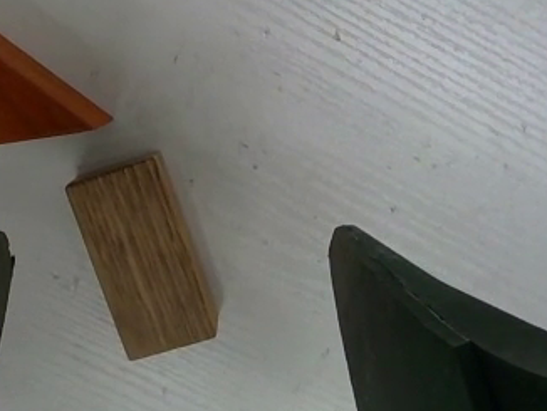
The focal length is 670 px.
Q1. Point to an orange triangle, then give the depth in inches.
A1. (x=2, y=79), 6.7 in

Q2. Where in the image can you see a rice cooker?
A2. rice cooker not visible

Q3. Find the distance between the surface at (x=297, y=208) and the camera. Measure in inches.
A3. around 8.3 in

